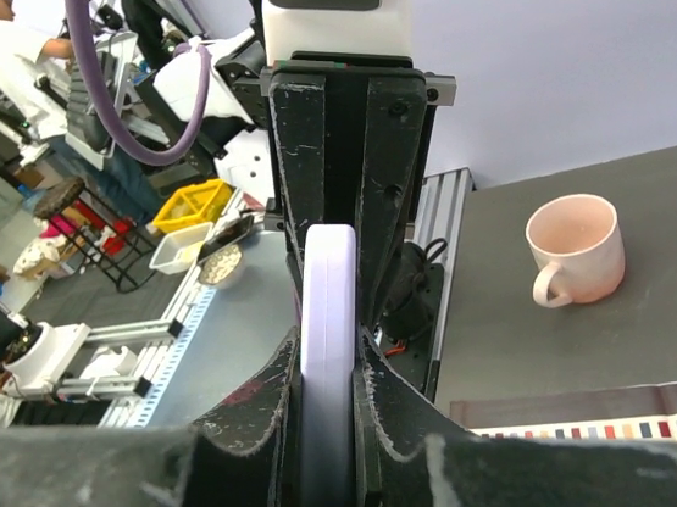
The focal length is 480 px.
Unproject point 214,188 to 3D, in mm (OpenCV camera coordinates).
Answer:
(-746, -390, 2893)

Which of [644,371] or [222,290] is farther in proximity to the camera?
[222,290]

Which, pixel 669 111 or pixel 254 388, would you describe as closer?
pixel 254 388

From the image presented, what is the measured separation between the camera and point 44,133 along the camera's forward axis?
270.2 cm

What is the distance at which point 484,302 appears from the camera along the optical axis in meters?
0.586

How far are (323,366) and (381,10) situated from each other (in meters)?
0.126

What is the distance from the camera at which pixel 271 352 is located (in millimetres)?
710

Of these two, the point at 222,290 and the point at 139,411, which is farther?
the point at 222,290

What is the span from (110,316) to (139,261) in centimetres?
47.1

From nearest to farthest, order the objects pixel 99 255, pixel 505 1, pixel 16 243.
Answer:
pixel 505 1, pixel 99 255, pixel 16 243

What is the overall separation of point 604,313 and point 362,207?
416 mm

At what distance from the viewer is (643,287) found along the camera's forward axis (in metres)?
0.497

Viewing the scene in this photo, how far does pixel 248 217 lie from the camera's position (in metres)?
1.003

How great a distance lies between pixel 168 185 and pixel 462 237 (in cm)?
328.6

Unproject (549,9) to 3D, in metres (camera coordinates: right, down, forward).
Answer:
(0.255, -0.296, 0.581)

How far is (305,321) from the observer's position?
11.1cm

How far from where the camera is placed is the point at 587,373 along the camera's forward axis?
1.522 ft

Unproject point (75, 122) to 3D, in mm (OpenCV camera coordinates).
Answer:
(-407, -202, 745)

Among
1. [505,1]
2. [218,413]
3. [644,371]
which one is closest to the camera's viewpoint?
[218,413]

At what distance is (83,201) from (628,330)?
3.576m

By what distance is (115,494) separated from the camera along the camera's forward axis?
1.22 inches

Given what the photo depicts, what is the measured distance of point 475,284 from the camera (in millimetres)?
614

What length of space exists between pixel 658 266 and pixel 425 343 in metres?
0.267
